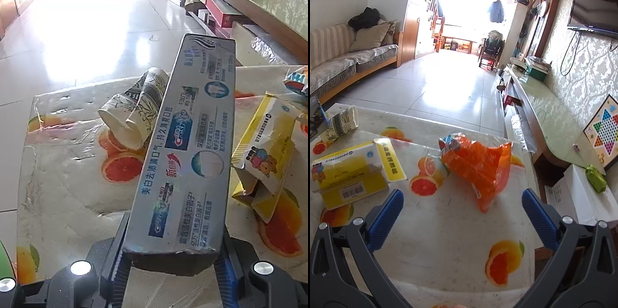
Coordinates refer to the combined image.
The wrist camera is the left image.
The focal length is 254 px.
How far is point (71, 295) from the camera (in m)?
0.062
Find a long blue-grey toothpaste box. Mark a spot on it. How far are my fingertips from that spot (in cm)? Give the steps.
Where the fingertips would meet: at (172, 224), depth ≈ 13.1 cm
Long blue-grey toothpaste box: at (189, 145), depth ≈ 11.0 cm
Forward = object depth − fingertip depth = 11.0 − 13.1 = -2.1 cm
Right of the fingertips ≈ 0.7 cm
Down from the fingertips ≈ -4.1 cm
Total distance = √(forward² + right² + down²) = √((-2.1)² + 0.7² + (-4.1)²) = 4.7 cm
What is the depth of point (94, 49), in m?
1.322
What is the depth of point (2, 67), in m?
1.223
